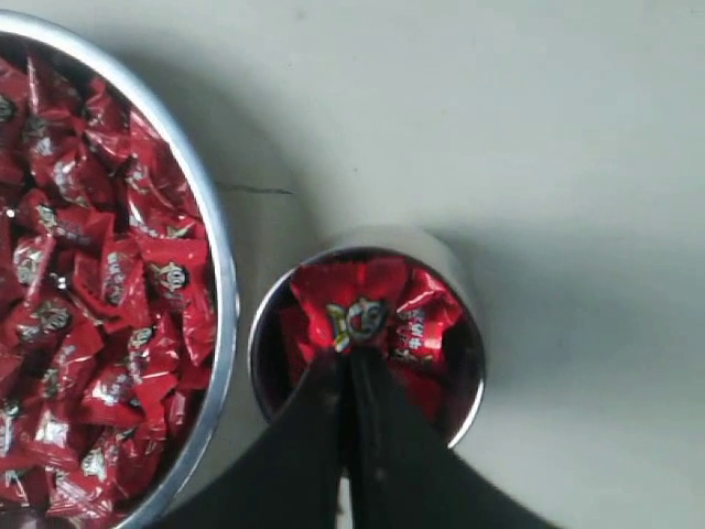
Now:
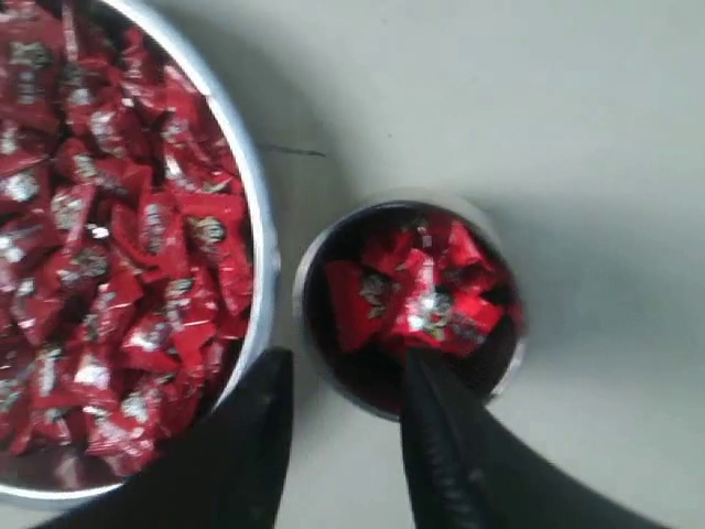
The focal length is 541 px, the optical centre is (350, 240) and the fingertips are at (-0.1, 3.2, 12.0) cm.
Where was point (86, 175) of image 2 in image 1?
[48, 226]
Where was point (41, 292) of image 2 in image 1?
[1, 347]
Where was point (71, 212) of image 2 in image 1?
[32, 264]
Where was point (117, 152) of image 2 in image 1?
[79, 201]
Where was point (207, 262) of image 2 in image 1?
[170, 309]
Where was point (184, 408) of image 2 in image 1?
[144, 465]
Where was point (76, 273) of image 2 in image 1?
[36, 327]
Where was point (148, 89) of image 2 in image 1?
[111, 137]
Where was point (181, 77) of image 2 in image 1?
[144, 123]
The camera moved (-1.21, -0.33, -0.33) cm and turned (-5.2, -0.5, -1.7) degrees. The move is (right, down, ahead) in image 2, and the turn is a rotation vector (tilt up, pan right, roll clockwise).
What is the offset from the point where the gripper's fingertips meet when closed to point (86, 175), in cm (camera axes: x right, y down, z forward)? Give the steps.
In image 1: (48, 226)
Lens distortion: small
Corrected for the turn = (48, 226) rotated by (5.2, 0.5, 1.7) degrees = (53, 168)
Disparity in x = 53 − 86 = -33 px
Pixels from centre = 53 − 350 = -297 px
Depth = (focal length × move right − pixels from centre × move ahead) / disparity = (541 × (-1.21) − (-297) × (-0.33)) / (-33) = (-654.61 − 98.01) / (-33) = -752.62 / (-33) = 22.8 cm
Right of the camera = (x − centre x) × depth / focal length = (86 − 350) × 22.8 / 541 = -11.1 cm
Down from the camera = (y − centre y) × depth / focal length = (175 − 240) × 22.8 / 541 = -2.7 cm
Offset = (right, down, depth) − fingertips = (-11.1, -2.7, 22.8) − (-0.1, 3.2, 12.0) = (-11.0, -5.9, 10.8) cm
Would the fingertips close on that exact spot? no
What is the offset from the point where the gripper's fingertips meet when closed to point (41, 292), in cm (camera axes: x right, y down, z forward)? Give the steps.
In image 1: (1, 347)
Lens distortion: small
Corrected for the turn = (1, 347) rotated by (5.2, 0.5, 1.7) degrees = (10, 286)
Disparity in x = 10 − 41 = -31 px
Pixels from centre = 10 − 350 = -340 px
Depth = (focal length × move right − pixels from centre × move ahead) / disparity = (541 × (-1.21) − (-340) × (-0.33)) / (-31) = (-654.61 − 112.2) / (-31) = -766.81 / (-31) = 24.7 cm
Right of the camera ≈ -13.9 cm
Down from the camera ≈ 2.3 cm
Offset = (right, down, depth) − fingertips = (-13.9, 2.3, 24.7) − (-0.1, 3.2, 12.0) = (-13.8, -0.9, 12.7) cm
Would the fingertips close on that exact spot? no
